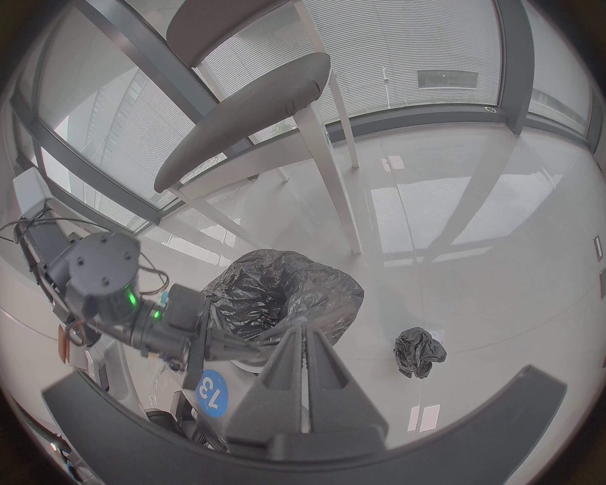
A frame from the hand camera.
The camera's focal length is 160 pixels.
Estimate the real-world distance between pixel 368,363 and pixel 436,224. Report lengths in centimeters. Use a full sentence. Going straight from pixel 368,363 to pixel 436,224 covers 42.5 cm.
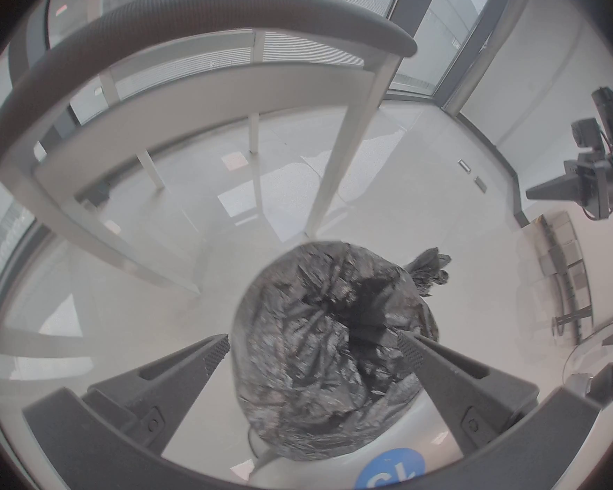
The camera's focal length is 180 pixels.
Estimate the real-world distance between pixel 253,368 and pixel 463,323. Report lengths in centimeters. Use a full sentence. Going straight from pixel 253,368 to pixel 463,323 covers 67.1 cm.
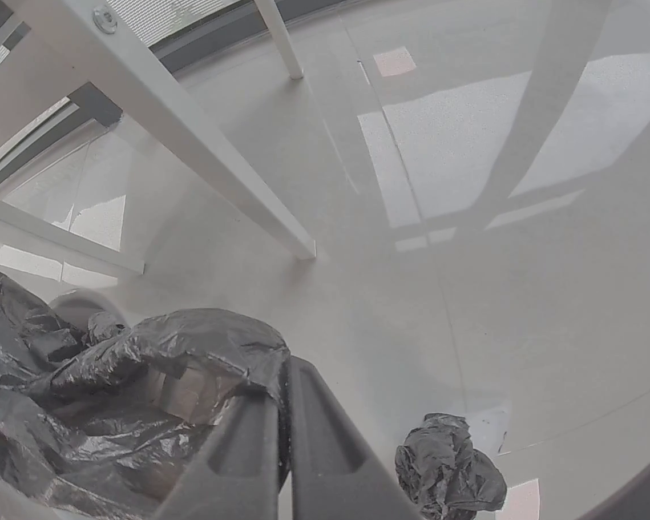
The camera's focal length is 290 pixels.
Estimate the real-world distance between pixel 392,266 and pixel 234,242. Report lengths in centimeters. Use a full sentence. Going straight from pixel 392,266 to pixel 234,242 covers 23.5 cm.
